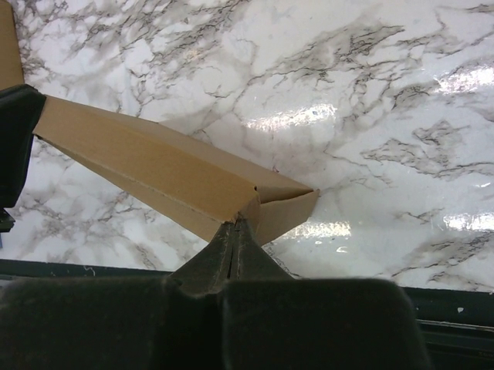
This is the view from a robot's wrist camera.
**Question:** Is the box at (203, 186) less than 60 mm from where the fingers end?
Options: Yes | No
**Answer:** Yes

